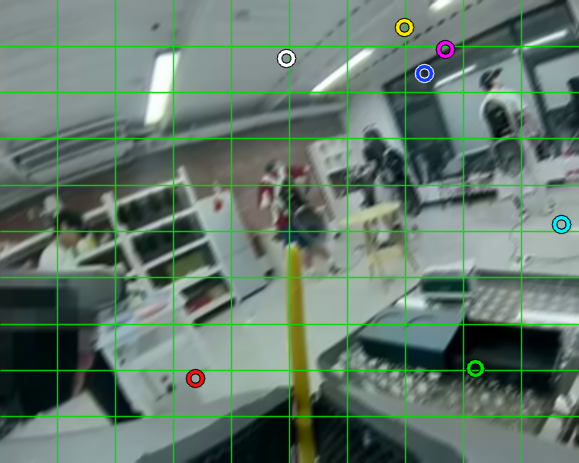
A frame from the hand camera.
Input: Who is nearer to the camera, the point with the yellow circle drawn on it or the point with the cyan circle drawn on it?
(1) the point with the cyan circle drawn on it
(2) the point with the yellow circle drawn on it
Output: 1
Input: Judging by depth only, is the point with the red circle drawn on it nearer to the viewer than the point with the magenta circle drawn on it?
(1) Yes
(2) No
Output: 1
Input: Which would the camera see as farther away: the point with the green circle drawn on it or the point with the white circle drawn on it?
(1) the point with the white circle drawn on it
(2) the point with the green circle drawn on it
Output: 1
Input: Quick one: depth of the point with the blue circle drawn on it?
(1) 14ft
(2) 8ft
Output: 1
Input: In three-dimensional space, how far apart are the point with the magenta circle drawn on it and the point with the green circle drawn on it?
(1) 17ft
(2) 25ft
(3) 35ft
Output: 1
